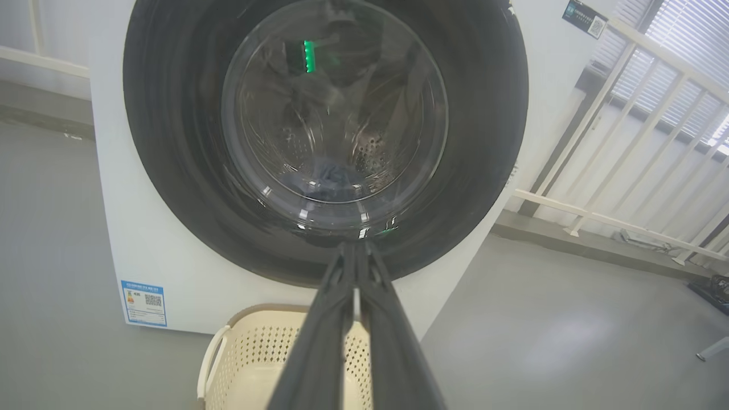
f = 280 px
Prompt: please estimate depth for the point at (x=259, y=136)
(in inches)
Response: 15.0

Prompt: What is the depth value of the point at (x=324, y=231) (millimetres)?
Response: 419

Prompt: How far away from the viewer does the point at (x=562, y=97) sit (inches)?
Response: 14.7

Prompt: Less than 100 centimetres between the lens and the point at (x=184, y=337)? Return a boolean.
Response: True

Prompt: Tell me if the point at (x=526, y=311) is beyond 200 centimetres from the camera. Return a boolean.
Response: False

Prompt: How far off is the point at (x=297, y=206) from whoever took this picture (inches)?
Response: 16.6

